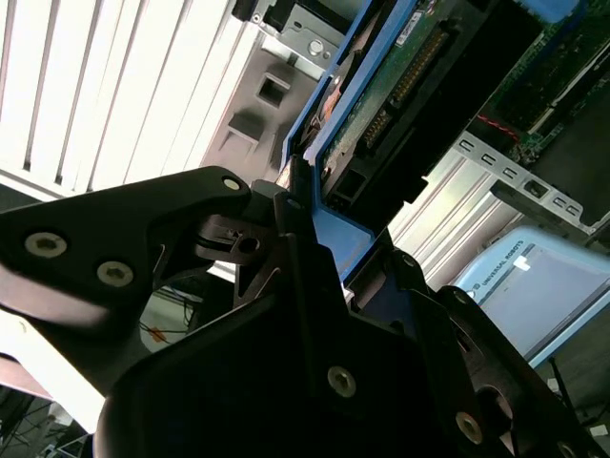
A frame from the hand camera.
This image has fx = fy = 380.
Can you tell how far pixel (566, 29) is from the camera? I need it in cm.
approx. 36.5 cm

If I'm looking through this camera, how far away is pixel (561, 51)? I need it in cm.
approx. 35.6 cm

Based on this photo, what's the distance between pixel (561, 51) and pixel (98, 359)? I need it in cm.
approx. 44.8 cm

